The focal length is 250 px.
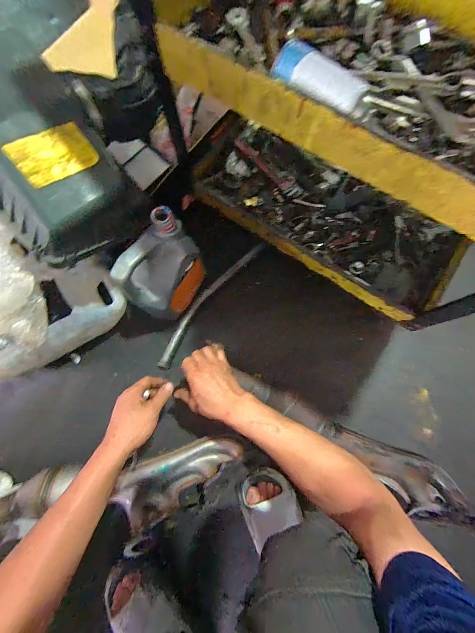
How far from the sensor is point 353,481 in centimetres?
33.7

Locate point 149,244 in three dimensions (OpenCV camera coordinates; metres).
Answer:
(-0.170, -0.139, 0.478)

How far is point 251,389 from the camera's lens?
0.541 m

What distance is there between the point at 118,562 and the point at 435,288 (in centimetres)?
94.2

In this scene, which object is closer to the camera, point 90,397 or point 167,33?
point 167,33

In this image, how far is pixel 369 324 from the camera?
692 mm

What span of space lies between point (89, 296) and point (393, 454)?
0.843 m

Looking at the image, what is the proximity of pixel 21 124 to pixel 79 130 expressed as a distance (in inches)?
3.23

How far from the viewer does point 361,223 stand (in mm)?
663

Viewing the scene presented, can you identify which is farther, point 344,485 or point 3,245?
point 3,245

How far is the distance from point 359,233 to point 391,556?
0.639 metres

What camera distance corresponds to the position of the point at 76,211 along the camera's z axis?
0.406 meters

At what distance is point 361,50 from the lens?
1.331 feet

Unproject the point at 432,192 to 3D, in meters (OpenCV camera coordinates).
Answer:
(0.259, -0.165, 0.331)

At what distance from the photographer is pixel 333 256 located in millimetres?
647

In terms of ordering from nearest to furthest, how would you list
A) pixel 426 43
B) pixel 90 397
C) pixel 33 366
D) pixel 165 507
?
pixel 426 43 → pixel 165 507 → pixel 33 366 → pixel 90 397

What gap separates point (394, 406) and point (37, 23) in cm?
186.8

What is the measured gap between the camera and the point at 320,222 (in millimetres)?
676

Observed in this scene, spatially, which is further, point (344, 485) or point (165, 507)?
point (165, 507)

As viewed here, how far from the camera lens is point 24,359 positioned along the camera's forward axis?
56.3cm

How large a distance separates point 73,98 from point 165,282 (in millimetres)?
329

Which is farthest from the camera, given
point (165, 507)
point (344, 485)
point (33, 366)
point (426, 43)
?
point (33, 366)

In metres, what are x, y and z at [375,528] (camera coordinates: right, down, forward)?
(0.149, 0.230, 0.270)
